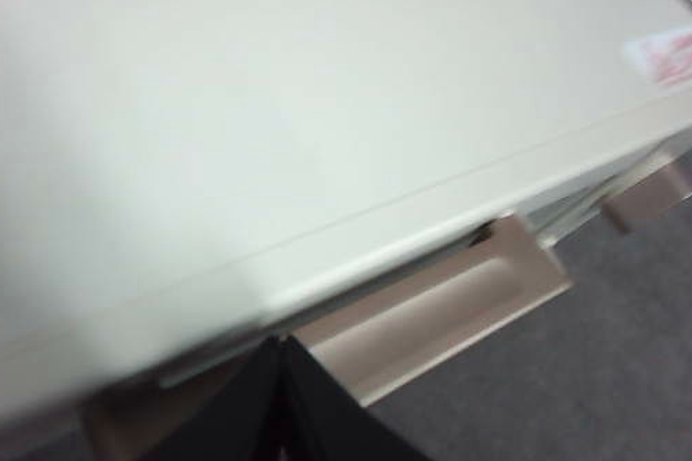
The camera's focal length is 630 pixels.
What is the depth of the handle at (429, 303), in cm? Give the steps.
Physical span ≈ 2.3 cm
Edge pixels: (413, 273), (456, 352)
Span in the image = √((456 - 413)² + (352 - 273)²) = 90 px
Depth = focal length × physical span / span in the image = 630 × 2.3 / 90 = 16.1 cm
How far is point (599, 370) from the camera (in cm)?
41.6
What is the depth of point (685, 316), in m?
0.47
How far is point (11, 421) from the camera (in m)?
0.12
